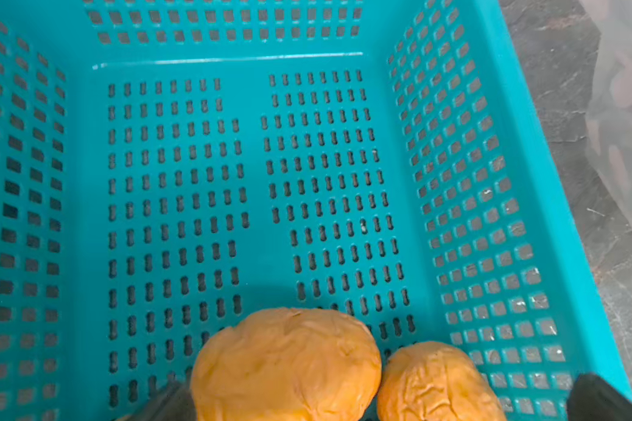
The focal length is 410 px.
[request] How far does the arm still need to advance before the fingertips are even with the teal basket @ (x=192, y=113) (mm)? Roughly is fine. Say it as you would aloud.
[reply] One hundred ninety-two millimetres
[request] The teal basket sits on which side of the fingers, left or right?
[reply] Left
